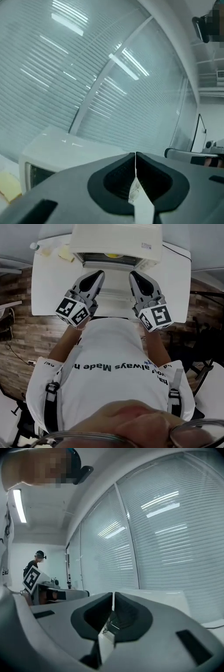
The actual distance between the spot at pixel 109,90 and the spot at pixel 102,99 is close to 2.7 inches.
Looking through the camera, the spot at pixel 110,81 is about 18.6 inches away.
Of the spot at pixel 194,104 and the spot at pixel 109,90, the lower depth value goes to the spot at pixel 109,90.
Measured point to point, the spot at pixel 110,81 and the spot at pixel 72,127 are 12.5 inches apart.
Comparing the spot at pixel 114,145 with the spot at pixel 72,127, the nearer to the camera is the spot at pixel 72,127.
